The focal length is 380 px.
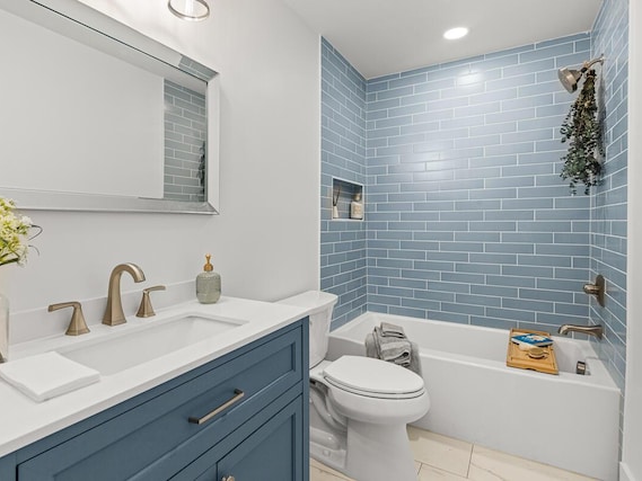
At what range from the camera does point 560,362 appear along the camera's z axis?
8.42 feet

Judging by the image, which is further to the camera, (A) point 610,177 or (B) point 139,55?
(A) point 610,177

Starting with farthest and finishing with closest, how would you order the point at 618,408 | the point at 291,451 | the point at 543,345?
1. the point at 543,345
2. the point at 618,408
3. the point at 291,451

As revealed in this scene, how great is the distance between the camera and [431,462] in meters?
2.04

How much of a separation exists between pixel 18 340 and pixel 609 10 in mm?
3032

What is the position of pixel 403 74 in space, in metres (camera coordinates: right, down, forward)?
(0.68, -1.37, 3.13)

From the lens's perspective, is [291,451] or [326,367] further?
[326,367]

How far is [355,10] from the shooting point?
7.45 feet

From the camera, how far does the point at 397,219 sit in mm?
3188

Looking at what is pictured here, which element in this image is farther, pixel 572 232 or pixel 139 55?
pixel 572 232

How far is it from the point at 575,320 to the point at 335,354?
1.65 m

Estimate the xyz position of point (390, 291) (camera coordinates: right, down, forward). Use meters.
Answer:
(0.59, 0.43, 3.23)

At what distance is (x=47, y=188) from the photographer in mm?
1067

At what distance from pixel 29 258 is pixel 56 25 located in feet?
2.30

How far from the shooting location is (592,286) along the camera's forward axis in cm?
227

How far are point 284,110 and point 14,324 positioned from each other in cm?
167

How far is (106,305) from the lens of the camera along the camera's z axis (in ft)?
4.03

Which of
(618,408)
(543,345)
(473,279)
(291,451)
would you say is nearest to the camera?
(291,451)

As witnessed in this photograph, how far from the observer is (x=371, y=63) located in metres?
2.99

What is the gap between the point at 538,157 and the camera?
2.70 metres

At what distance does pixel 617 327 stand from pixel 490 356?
1.03m

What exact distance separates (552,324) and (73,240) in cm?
290

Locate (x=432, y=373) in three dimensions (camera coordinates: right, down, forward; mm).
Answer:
(683, 818, 2337)
